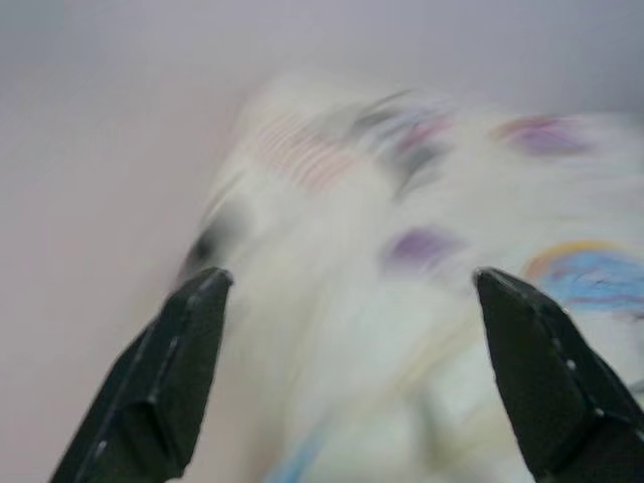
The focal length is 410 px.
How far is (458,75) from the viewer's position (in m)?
0.85

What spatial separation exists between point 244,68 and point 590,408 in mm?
922

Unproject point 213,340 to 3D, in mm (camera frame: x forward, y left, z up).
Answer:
(96, 26, -24)

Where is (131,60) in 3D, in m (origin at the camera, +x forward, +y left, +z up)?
(0.878, 0.418, 0.389)

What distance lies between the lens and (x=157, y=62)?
2.896 ft

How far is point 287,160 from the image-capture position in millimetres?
657

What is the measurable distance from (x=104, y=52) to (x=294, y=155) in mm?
547

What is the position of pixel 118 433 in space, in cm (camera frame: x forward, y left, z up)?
(6.4, 3.2, -3.1)

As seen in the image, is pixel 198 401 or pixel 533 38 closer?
pixel 198 401

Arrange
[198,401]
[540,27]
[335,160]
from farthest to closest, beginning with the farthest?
[540,27] → [335,160] → [198,401]

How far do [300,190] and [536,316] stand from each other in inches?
20.49

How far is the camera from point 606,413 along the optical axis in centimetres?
6.5

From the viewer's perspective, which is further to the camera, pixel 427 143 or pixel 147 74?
pixel 147 74

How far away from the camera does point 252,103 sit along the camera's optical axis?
90.2 centimetres

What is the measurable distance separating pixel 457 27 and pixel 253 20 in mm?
411

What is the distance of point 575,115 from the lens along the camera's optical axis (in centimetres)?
87.9

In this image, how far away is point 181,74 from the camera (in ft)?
2.92

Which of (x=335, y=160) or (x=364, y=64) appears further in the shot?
(x=364, y=64)

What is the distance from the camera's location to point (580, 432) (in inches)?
2.70

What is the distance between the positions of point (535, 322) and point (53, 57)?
109.7 cm

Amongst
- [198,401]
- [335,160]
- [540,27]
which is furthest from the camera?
[540,27]

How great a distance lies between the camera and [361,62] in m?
0.85

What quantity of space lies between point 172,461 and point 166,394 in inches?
0.63
